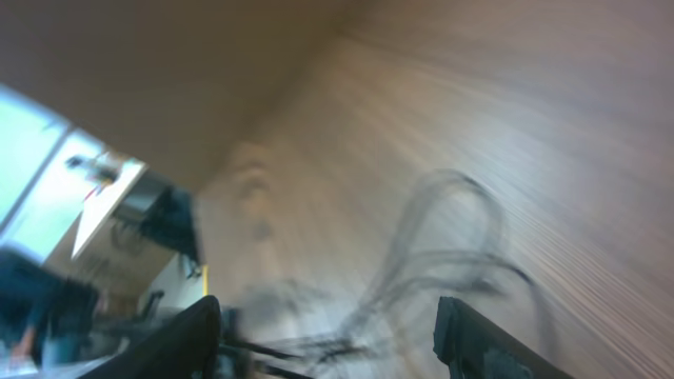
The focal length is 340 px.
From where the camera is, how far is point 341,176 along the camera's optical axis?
1.659 feet

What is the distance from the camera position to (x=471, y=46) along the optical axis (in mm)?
446

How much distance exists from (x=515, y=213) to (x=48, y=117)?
800 millimetres

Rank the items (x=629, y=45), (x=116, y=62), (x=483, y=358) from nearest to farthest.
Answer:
(x=483, y=358) → (x=629, y=45) → (x=116, y=62)

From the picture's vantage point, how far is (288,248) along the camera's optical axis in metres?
0.515

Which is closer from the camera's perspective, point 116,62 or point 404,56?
point 404,56

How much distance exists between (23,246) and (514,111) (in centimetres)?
294.1

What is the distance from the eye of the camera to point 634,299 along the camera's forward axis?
0.238 m

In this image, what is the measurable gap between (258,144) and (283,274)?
1.092ft

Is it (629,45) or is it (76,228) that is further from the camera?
(76,228)

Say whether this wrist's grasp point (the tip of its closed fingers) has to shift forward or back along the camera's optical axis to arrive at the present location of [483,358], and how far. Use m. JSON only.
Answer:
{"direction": "back", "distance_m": 0.025}

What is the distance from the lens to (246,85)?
2.457ft

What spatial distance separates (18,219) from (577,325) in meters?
2.870

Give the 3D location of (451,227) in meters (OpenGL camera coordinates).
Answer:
(0.122, -0.041, -0.353)

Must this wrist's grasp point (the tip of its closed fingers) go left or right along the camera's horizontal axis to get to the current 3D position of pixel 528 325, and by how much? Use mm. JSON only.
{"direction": "right", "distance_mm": 157}

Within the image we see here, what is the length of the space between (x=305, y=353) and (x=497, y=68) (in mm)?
409

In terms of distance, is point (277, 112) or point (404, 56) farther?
point (277, 112)

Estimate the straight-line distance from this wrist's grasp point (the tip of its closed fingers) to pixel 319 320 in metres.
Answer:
0.345

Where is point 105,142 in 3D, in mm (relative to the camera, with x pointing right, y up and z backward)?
(-474, 96, -705)

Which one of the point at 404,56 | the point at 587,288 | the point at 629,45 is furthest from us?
the point at 404,56

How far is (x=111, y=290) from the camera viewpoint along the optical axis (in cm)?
256.3

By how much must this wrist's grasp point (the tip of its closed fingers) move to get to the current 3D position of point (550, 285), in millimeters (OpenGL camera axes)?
(176, -44, -179)

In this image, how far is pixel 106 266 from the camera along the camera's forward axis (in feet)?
8.078

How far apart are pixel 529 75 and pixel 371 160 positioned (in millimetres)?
212

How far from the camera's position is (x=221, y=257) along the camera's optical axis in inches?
24.92

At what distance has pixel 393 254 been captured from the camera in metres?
0.387

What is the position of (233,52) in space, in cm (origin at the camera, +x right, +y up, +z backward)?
(-20.7, 28.2, -70.2)
